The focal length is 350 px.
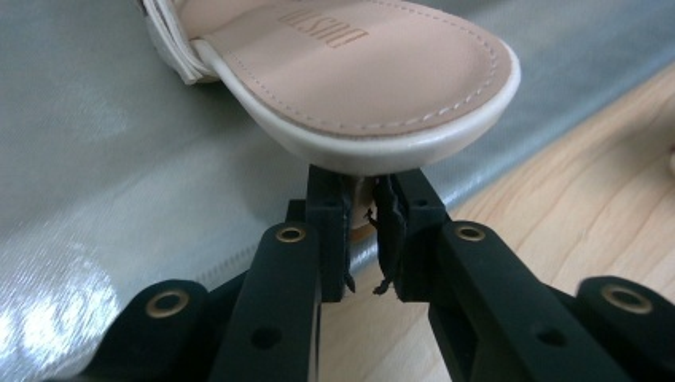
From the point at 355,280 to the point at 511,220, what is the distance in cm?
7.1

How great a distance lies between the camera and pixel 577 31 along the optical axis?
0.608 ft

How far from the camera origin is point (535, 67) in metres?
0.17

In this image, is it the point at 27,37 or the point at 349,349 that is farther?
the point at 27,37

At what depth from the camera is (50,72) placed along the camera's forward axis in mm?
158

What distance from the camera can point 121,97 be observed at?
0.508 feet

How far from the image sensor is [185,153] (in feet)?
0.48

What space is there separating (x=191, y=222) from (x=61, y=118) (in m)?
0.08

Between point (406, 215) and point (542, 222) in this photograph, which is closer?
point (406, 215)

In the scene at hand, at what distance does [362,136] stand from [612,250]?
0.13 metres

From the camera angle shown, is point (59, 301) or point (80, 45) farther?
point (80, 45)

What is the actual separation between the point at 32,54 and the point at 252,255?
0.479 feet

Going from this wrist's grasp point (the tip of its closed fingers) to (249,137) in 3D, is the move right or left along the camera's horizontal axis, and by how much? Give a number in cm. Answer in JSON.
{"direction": "left", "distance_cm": 4.3}

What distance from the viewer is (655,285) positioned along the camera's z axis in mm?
133

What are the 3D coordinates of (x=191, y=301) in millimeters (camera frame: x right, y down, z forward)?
(-26, 20, 62)

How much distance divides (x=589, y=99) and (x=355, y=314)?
15.2 centimetres

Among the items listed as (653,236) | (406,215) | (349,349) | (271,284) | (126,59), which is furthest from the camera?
(126,59)

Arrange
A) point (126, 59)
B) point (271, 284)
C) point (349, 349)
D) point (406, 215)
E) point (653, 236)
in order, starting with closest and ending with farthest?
point (271, 284) → point (406, 215) → point (349, 349) → point (653, 236) → point (126, 59)

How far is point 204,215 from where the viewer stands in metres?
0.14

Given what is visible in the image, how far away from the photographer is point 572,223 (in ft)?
0.47

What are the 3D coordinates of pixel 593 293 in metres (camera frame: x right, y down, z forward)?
(0.046, 0.018, 0.062)

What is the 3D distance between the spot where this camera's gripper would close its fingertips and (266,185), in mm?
47

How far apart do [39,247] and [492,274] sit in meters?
0.15

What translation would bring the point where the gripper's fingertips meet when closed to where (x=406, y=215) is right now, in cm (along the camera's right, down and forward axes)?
(1.2, 1.1, -2.4)

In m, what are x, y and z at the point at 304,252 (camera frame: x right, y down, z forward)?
(-0.007, 0.013, 0.071)

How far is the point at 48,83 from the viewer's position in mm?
156

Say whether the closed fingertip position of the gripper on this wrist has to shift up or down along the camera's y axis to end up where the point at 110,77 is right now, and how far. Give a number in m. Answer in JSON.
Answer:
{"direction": "up", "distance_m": 0.048}
